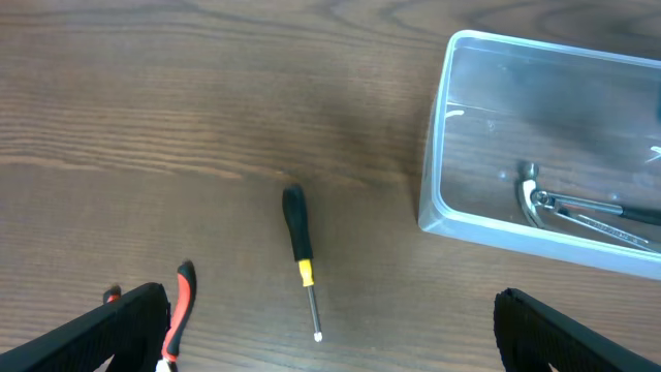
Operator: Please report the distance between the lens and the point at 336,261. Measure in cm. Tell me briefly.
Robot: The point at 336,261 is at a depth of 33.4 cm.
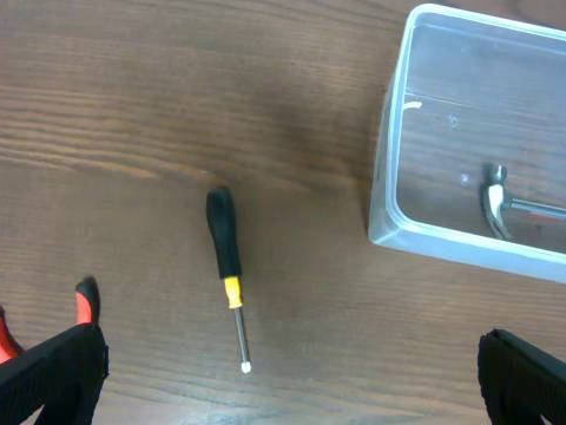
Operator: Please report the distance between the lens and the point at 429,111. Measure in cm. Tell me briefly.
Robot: The point at 429,111 is at a depth of 37.3 cm.
